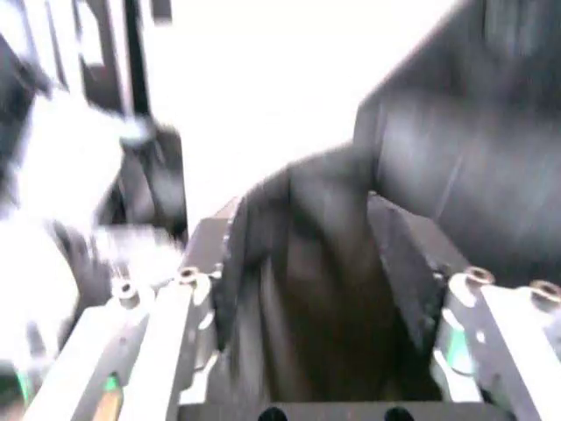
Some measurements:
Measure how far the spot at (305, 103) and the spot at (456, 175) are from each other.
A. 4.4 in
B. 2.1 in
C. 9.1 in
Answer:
C
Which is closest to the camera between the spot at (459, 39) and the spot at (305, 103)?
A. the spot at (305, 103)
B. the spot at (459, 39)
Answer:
B
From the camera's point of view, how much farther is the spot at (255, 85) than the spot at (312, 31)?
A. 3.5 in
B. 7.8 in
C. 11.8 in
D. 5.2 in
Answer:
A
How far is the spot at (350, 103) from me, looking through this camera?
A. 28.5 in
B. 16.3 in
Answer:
B
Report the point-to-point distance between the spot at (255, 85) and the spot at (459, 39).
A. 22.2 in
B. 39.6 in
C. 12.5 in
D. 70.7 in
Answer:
C
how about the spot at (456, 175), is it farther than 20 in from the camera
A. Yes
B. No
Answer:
B
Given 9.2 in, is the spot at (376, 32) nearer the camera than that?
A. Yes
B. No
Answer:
B
